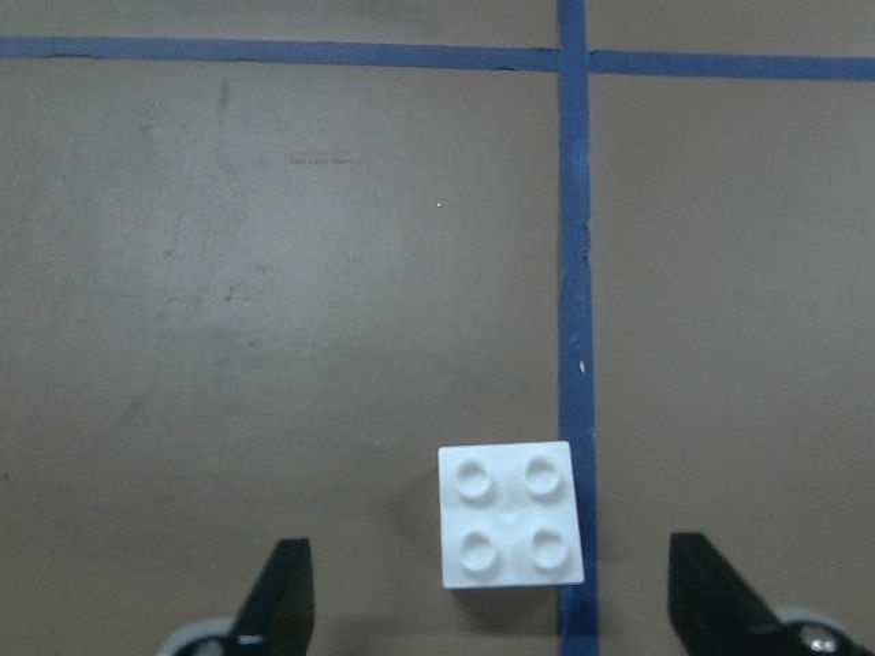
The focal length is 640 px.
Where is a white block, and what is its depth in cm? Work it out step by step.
Position in the image: (509, 506)
Endpoints: (506, 445), (513, 586)
Span in pixels = sqrt((513 - 506)**2 + (586 - 445)**2) = 141 px
Actual span ~ 3.1 cm
Distance = focal length * actual span / span in pixels = 640 * 3.1 / 141 = 14.1 cm
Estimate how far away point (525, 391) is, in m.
0.178
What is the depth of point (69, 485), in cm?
17.3
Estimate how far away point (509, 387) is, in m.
0.179
